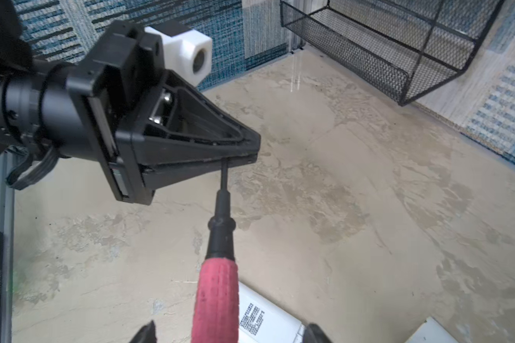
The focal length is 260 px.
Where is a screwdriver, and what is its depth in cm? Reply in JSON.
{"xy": [214, 338], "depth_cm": 10.6}
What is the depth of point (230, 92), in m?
0.585
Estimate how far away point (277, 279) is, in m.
0.330
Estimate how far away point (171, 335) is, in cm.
30.7
